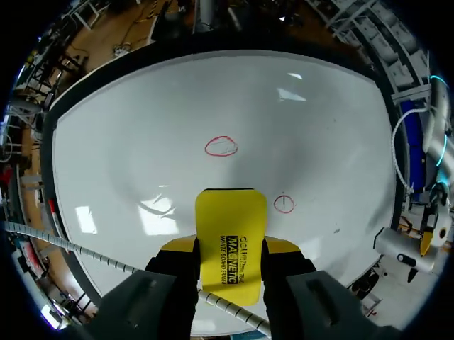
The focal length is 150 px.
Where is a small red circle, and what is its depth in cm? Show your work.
Position in the image: (284, 204)
Edges: (279, 211), (289, 196)
Size in pixels = √((289 - 279)² + (211 - 196)²) = 18 px
Real size ≈ 2.5 cm
Distance from the camera = focal length × real size / size in pixels = 150 × 2.5 / 18 = 20.8 cm
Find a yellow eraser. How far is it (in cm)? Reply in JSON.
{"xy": [231, 224], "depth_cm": 9.0}
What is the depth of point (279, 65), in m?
0.187
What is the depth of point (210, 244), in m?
0.088
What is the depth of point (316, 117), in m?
0.197
